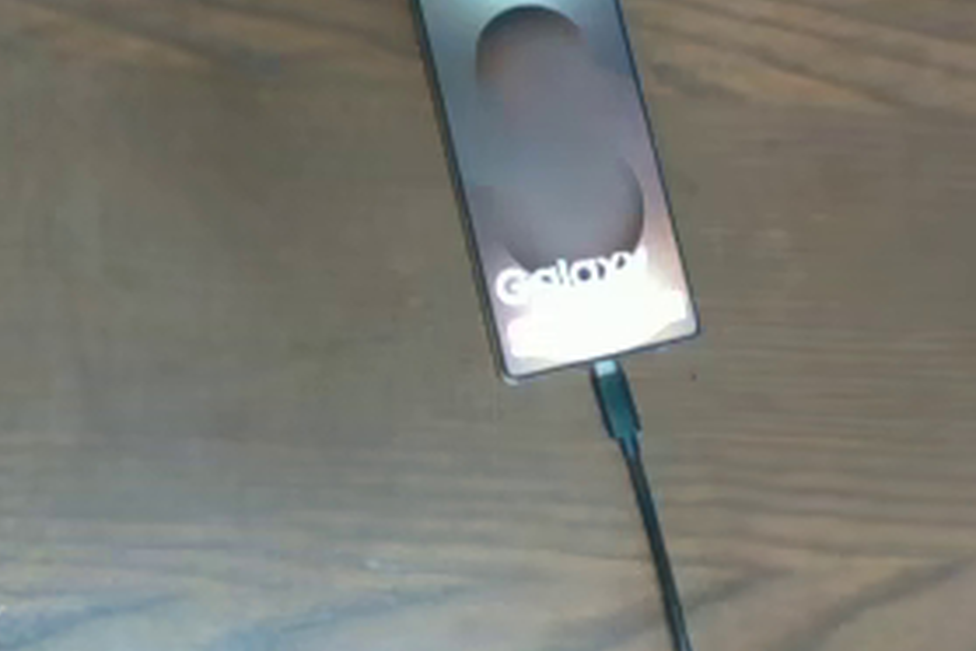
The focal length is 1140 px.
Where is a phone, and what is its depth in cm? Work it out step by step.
Location: (515, 1)
Endpoints: (452, 163), (647, 118)
Size in the image = sqrt((647 - 452)**2 + (163 - 118)**2) = 200 px
Real size ~ 7.6 cm
Distance = focal length * real size / size in the image = 1140 * 7.6 / 200 = 43.3 cm
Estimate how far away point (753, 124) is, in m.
0.45
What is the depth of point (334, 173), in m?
0.41
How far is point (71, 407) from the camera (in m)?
0.37
